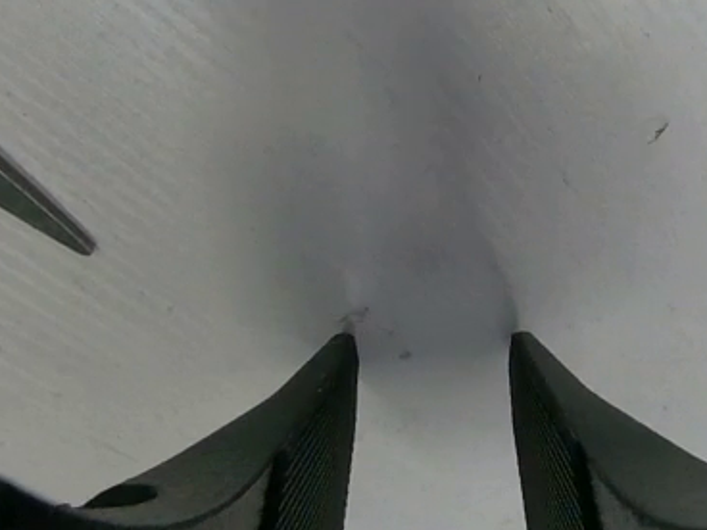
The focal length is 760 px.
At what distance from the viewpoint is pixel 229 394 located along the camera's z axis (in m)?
0.161

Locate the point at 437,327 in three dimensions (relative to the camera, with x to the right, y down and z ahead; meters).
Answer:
(0.017, 0.012, 0.149)

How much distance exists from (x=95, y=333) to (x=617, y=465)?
0.106 meters

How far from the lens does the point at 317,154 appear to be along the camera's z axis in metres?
0.125

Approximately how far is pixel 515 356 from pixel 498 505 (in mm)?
67

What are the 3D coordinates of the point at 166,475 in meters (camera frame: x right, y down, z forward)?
(-0.020, 0.022, 0.083)

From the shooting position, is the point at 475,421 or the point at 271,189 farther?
the point at 475,421

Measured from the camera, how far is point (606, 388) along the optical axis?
16.0 centimetres

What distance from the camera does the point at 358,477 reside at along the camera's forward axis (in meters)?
0.178

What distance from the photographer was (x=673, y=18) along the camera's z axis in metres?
0.109

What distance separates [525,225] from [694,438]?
0.078 meters

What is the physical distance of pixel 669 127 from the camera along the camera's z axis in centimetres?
12.0

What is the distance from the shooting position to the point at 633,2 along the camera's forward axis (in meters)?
0.108

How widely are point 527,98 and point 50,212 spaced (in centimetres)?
8.2

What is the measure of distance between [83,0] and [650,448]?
0.317 ft

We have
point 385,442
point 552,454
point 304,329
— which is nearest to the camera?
point 552,454

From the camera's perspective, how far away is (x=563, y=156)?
0.408ft

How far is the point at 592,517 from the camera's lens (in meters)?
0.068

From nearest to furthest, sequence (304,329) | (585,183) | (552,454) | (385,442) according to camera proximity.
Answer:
1. (552,454)
2. (585,183)
3. (304,329)
4. (385,442)

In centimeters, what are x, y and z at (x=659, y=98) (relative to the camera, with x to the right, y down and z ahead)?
(5.0, -2.7, 11.7)

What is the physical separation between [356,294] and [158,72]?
53 millimetres

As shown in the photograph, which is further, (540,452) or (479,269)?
(479,269)
